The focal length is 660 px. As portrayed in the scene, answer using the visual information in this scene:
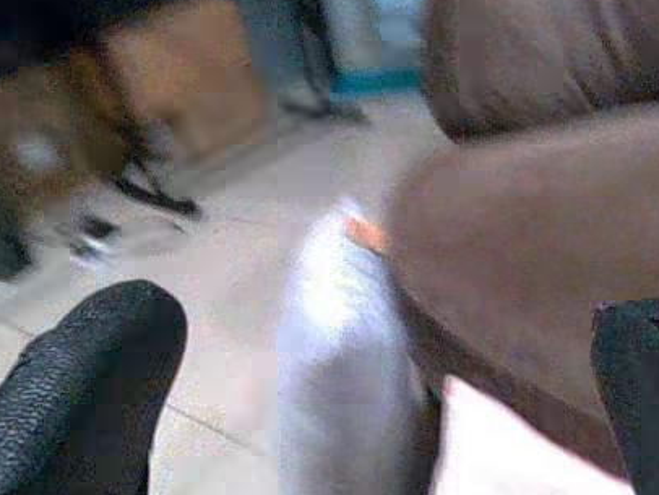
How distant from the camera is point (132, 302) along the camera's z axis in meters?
0.089

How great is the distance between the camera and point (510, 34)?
78.2cm

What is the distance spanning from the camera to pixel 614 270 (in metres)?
0.510

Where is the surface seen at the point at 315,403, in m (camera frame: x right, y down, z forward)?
(-0.013, 0.147, 0.619)

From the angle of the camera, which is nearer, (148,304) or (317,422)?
(148,304)

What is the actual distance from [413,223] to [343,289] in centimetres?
12.2

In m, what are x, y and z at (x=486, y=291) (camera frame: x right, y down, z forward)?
(0.132, 0.038, 0.556)

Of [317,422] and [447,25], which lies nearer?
[317,422]

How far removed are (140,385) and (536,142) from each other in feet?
2.452

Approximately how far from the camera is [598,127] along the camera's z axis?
0.776m

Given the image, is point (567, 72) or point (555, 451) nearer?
point (555, 451)

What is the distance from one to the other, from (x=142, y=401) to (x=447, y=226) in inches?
22.91

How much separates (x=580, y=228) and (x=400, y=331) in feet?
0.638

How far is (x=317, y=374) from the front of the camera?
0.591 metres

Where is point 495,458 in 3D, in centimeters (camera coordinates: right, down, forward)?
(12.8, 16.3, 50.1)

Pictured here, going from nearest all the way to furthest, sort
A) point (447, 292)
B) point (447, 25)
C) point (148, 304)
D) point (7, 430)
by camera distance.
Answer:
point (7, 430)
point (148, 304)
point (447, 292)
point (447, 25)

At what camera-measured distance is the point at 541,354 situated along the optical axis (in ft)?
1.637

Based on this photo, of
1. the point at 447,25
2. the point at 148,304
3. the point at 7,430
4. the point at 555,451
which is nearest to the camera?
the point at 7,430

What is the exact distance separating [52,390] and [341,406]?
56.2 centimetres

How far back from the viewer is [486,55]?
31.03 inches

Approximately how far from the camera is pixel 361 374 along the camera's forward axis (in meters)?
0.598

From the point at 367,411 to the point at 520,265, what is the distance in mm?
200

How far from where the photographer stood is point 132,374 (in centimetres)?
8.1
